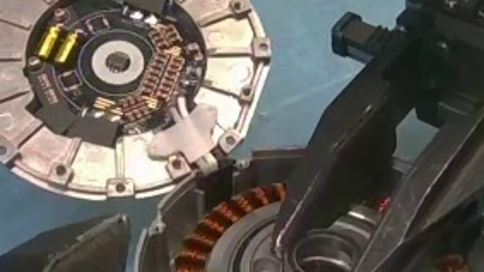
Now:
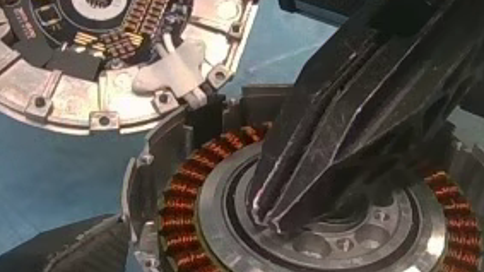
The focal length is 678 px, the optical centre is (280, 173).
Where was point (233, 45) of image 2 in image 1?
[244, 108]
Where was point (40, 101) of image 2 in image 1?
[61, 169]
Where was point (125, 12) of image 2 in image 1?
[142, 76]
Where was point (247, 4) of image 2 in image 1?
[258, 66]
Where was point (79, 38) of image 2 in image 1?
[98, 103]
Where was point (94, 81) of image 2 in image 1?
[112, 147]
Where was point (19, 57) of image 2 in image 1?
[42, 125]
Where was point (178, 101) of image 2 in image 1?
[190, 167]
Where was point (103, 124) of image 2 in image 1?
[119, 190]
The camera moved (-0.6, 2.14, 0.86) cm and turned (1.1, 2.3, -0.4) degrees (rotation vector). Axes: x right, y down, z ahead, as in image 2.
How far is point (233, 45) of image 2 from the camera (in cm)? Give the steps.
In image 1: (244, 108)
Lens distortion: small
Corrected for the turn = (244, 108) rotated by (-1.1, -2.3, 0.4) degrees = (217, 121)
Shift in y = 121 - 45 = 76 px
Pixels from centre = 121 - 173 = -52 px
Depth = (focal length · move down - pixels from centre · move ahead) / shift = (678 · 2.14 - (-52) · 0.86) / 76 = (1450.92 - (-44.72)) / 76 = 1495.64 / 76 = 19.7 cm
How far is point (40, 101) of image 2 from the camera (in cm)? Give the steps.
In image 1: (61, 169)
Lens distortion: small
Corrected for the turn = (61, 169) rotated by (-1.1, -2.3, 0.4) degrees = (31, 180)
Shift in y = 180 - 101 = 79 px
Pixels from centre = 180 - 173 = 7 px
Depth = (focal length · move down - pixels from centre · move ahead) / shift = (678 · 2.14 - 7 · 0.86) / 79 = (1450.92 - 6.02) / 79 = 1444.9 / 79 = 18.3 cm
